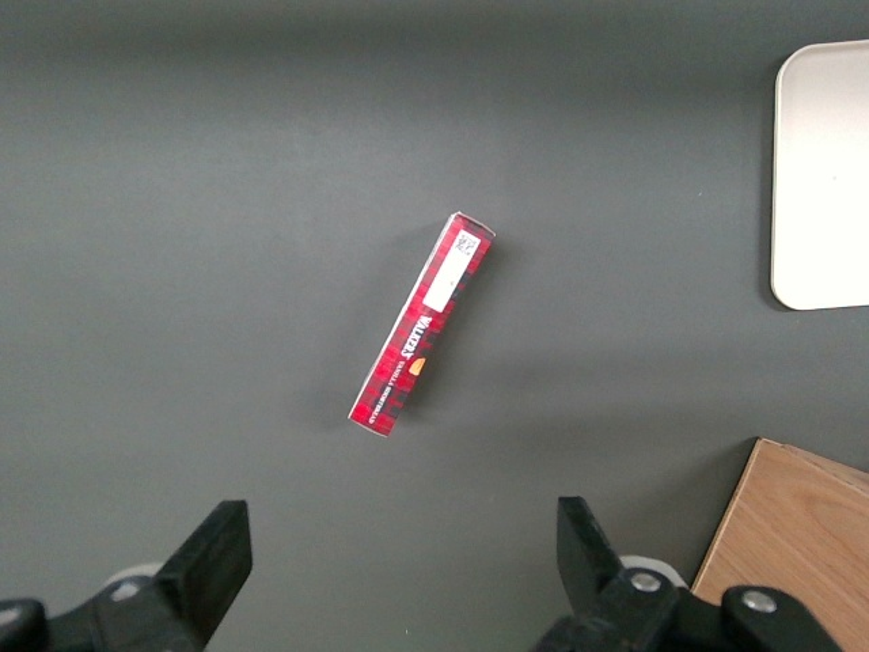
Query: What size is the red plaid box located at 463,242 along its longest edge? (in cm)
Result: 21.5 centimeters
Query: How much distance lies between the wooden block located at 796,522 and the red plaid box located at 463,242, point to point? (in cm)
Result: 41.3 centimeters
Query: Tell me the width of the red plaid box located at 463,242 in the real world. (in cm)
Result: 3.9 centimeters
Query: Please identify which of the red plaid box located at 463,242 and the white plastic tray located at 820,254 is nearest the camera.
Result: the red plaid box
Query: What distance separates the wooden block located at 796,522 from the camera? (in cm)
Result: 49.8 centimeters
